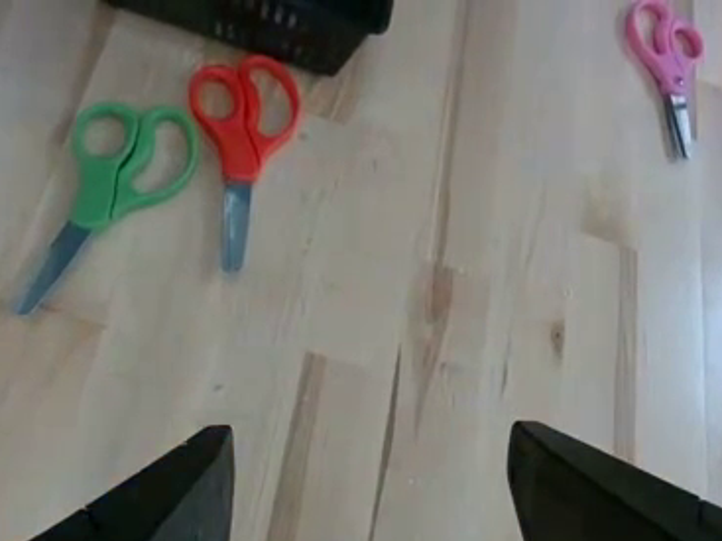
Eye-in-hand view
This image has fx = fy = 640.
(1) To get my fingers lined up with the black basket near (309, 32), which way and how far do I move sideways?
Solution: left by 0.018 metres
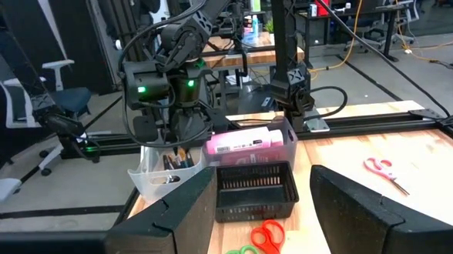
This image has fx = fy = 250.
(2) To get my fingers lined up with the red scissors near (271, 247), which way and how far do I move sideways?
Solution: right by 0.029 metres
